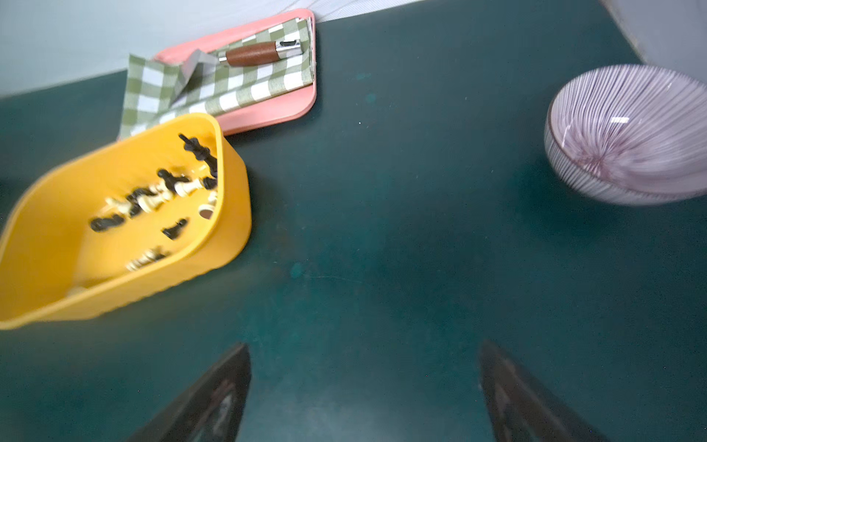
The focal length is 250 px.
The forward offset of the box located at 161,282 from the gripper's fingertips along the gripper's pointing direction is 13.0cm.
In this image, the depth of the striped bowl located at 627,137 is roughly 21.7cm.
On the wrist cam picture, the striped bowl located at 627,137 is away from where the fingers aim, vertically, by 4.9cm up.
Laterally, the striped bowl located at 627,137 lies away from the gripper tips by 23.5cm right.
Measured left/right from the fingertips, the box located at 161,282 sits 19.9cm left.
